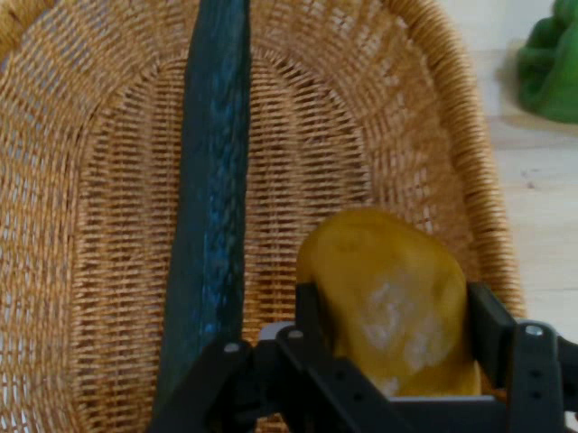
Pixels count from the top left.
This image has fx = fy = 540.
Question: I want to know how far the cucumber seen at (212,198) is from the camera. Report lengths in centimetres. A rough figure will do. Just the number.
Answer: 27

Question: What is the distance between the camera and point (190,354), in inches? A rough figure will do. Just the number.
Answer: 10

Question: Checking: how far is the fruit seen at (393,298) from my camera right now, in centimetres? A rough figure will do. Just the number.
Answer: 16

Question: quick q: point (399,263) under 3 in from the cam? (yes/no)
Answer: no

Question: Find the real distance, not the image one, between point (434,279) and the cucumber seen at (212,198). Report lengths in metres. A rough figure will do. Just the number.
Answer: 0.14

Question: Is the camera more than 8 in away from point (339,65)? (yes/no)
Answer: yes

